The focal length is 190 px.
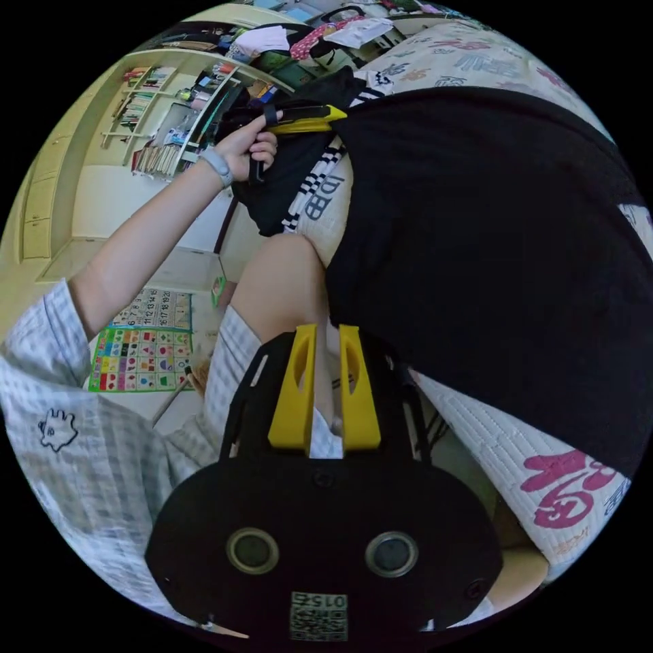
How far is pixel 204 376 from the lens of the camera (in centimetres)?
72.2

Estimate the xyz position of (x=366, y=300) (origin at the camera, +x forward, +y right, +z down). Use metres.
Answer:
(0.233, 0.046, -0.038)

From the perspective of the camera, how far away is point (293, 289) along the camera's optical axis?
263 mm

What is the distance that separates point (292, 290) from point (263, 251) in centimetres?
8.5

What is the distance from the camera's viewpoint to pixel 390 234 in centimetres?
20.4

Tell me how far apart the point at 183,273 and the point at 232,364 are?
95.06 inches

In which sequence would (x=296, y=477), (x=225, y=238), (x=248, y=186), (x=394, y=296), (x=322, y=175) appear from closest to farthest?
(x=296, y=477) < (x=394, y=296) < (x=322, y=175) < (x=248, y=186) < (x=225, y=238)

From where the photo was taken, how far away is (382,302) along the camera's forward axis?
214mm

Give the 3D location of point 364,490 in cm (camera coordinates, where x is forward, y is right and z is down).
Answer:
(4.1, 1.0, 4.3)

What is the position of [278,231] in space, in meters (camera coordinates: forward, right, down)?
(0.334, -0.097, -0.192)

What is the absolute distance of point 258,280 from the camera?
0.254 meters

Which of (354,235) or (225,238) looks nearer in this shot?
(354,235)

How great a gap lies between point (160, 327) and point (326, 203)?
1.613 metres

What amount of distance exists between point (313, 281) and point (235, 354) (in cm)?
15.3

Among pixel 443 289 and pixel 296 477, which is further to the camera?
pixel 443 289

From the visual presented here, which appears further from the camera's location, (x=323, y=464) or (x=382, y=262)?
(x=382, y=262)

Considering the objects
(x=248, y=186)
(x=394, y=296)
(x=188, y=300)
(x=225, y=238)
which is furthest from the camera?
(x=225, y=238)

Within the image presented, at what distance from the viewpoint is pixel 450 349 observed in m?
0.161

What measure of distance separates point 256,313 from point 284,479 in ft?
0.727

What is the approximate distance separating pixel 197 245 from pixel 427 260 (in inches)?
118.54

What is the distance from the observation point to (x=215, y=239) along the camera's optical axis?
2.241 metres

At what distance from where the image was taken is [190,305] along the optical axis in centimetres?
152.2

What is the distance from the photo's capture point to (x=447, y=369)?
165mm
